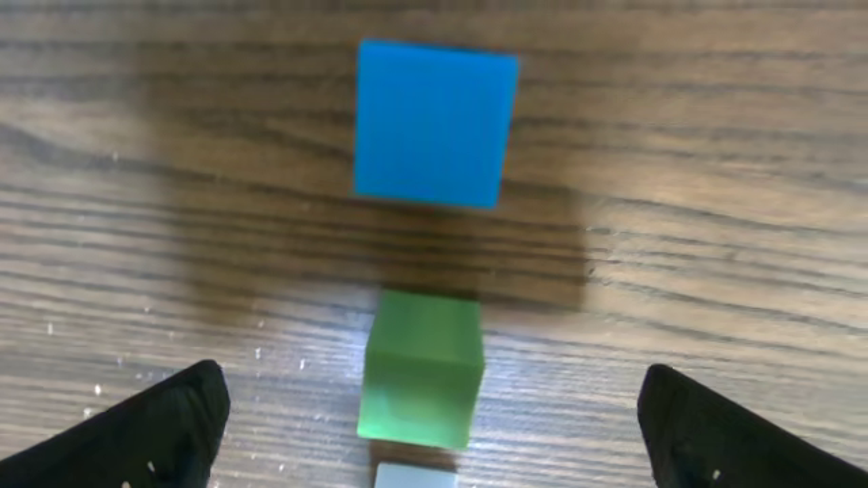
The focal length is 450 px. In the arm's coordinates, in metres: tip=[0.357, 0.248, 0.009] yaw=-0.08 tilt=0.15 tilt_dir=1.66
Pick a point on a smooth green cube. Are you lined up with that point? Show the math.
Smooth green cube: at (423, 369)
Spot straight below the gripper: (433, 384)
Offset right in the image ~ -0.002 m
Offset up in the image ~ 0.005 m
Image right, in the arm's axes = (cos(yaw), sin(yaw)) = (cos(-0.08), sin(-0.08)) = (0.997, -0.080)
Image up, in the arm's axes = (-sin(yaw), cos(yaw)) = (0.080, 0.997)
Move = offset right * image right + offset up * image up = -0.002 * (0.997, -0.080) + 0.005 * (0.080, 0.997) = (-0.002, 0.005) m
New position = tip + move = (0.357, 0.248) + (-0.002, 0.005) = (0.355, 0.253) m
Distance to move = sqrt((-0.002)**2 + 0.005**2) = 0.005 m
Lined up (within 0.02 m)? 0.005 < 0.02, so yes
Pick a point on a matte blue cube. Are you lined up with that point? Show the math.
Matte blue cube: at (434, 124)
Spot straight below the gripper: (433, 384)
Offset right in the image ~ 0.000 m
Offset up in the image ~ 0.056 m
Image right, in the arm's axes = (cos(yaw), sin(yaw)) = (cos(-0.08), sin(-0.08)) = (0.997, -0.080)
Image up, in the arm's axes = (-sin(yaw), cos(yaw)) = (0.080, 0.997)
Move = offset right * image right + offset up * image up = 0.000 * (0.997, -0.080) + 0.056 * (0.080, 0.997) = (0.004, 0.056) m
New position = tip + move = (0.357, 0.248) + (0.004, 0.056) = (0.361, 0.304) m
Distance to move = sqrt(0.004**2 + 0.056**2) = 0.056 m
Lined up (within 0.02 m)? 0.056 >= 0.02, so no
